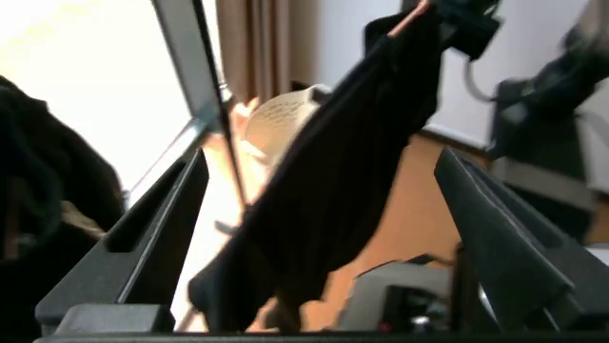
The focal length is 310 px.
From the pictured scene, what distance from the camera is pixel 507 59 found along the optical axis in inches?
46.61

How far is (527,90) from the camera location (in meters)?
0.56

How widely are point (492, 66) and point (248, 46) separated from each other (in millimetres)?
1023

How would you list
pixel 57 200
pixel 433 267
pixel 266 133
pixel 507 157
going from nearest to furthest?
pixel 57 200
pixel 507 157
pixel 433 267
pixel 266 133

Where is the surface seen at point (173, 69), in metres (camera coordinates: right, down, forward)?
(-0.572, -0.450, 1.360)

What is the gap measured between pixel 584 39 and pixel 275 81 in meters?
1.28

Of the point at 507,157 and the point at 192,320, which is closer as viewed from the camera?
the point at 507,157

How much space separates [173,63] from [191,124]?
364mm

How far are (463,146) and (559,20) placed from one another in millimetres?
675

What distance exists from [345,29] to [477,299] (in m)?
1.20

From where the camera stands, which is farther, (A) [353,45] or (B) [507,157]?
(A) [353,45]

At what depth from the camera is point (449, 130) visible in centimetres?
156.3

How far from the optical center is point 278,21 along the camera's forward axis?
4.281ft

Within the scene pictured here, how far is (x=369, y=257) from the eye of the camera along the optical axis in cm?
129.0

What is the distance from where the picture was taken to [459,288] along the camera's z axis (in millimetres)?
507

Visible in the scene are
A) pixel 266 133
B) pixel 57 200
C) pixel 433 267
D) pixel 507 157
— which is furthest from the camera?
pixel 266 133

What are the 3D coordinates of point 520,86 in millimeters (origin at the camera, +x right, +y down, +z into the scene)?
(412, -160, 579)

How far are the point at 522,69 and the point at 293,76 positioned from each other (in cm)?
102.3

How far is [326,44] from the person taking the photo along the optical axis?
1.42 metres

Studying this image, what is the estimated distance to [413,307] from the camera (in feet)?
3.43

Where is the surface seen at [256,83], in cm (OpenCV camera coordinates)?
(-23.8, -44.9, 158.5)

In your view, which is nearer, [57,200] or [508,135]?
[57,200]

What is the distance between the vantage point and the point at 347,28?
1.32m
